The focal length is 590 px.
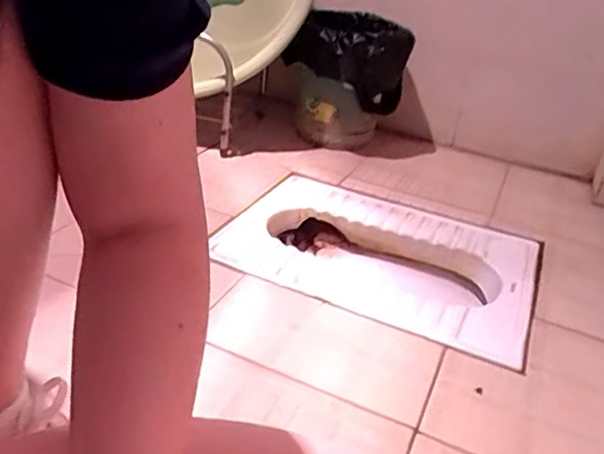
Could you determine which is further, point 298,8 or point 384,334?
point 298,8

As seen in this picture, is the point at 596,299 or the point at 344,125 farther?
the point at 344,125

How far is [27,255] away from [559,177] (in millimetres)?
1091

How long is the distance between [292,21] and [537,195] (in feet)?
1.96

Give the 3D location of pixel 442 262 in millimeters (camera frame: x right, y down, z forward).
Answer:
(243, 62, 1020)

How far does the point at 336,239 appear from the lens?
1089mm

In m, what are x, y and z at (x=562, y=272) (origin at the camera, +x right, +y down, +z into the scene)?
(0.452, 0.079, 1.021)

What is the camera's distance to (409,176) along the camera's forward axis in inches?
48.38

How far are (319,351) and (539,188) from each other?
666mm

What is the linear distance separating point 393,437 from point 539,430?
7.28 inches

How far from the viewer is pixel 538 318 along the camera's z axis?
2.815 ft

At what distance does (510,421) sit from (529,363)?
0.10m

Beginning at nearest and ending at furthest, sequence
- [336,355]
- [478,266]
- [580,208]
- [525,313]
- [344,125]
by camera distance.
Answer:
[336,355] < [525,313] < [478,266] < [580,208] < [344,125]

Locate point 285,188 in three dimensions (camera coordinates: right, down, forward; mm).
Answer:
(-32, -77, 1170)

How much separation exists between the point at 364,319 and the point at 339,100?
574mm

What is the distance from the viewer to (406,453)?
62.2 centimetres

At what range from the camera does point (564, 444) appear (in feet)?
2.18

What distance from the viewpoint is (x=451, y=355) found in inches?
29.90

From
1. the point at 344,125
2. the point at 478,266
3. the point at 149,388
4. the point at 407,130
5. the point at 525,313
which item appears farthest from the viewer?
the point at 407,130

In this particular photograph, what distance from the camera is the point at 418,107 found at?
1.38 meters

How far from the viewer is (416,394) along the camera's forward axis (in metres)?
0.70

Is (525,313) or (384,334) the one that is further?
(525,313)

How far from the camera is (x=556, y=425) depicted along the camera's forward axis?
2.263 feet
